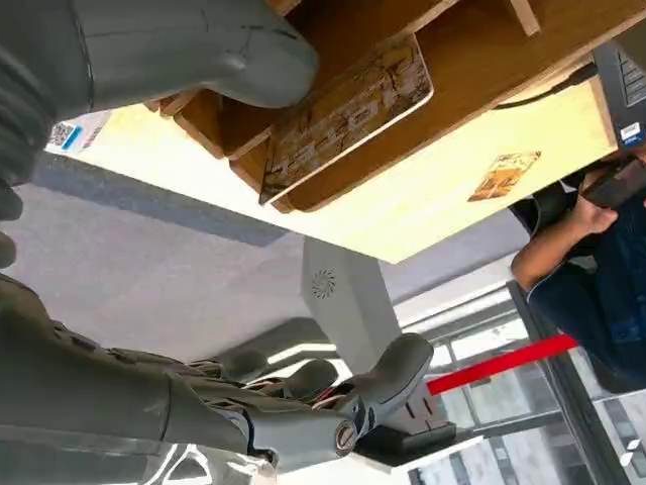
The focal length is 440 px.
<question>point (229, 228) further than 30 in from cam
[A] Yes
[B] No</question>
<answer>A</answer>
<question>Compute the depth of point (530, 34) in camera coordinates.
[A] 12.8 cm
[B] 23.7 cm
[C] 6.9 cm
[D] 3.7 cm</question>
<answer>A</answer>
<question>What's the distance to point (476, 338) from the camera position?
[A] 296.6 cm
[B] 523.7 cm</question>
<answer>A</answer>
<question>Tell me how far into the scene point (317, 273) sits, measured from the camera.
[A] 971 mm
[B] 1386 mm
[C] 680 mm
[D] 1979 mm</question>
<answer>B</answer>
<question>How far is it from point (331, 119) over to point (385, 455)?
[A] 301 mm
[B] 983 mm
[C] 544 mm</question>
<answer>B</answer>
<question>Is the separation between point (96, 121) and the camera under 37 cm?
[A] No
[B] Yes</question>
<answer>B</answer>
